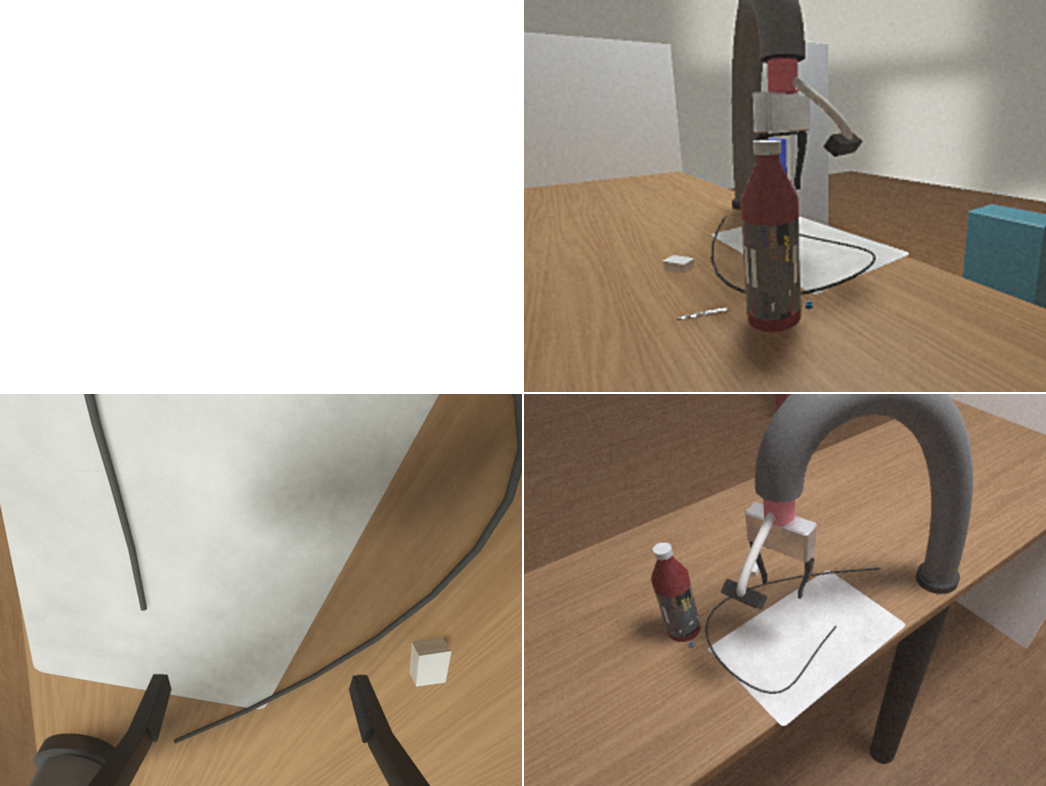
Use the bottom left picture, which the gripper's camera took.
Q: Quick one: fingertip distance to the block at (x=429, y=661)? Reply in plain English.
A: The separation between the fingertips and the block at (x=429, y=661) measures 19.5 centimeters.
